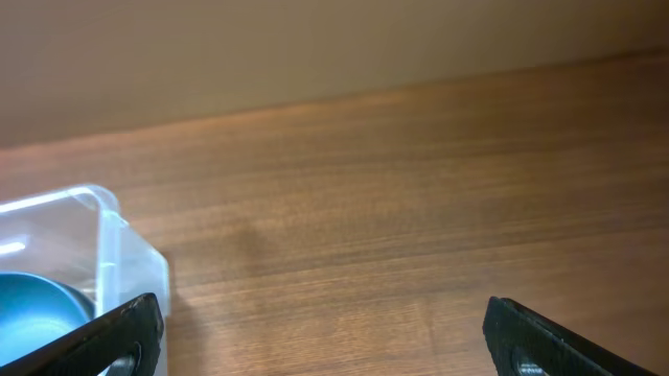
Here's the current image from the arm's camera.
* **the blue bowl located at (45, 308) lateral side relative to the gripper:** Left
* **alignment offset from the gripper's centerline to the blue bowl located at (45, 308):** 27.5 cm left, 16.9 cm down
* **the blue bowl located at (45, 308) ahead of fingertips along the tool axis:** 17.0 cm
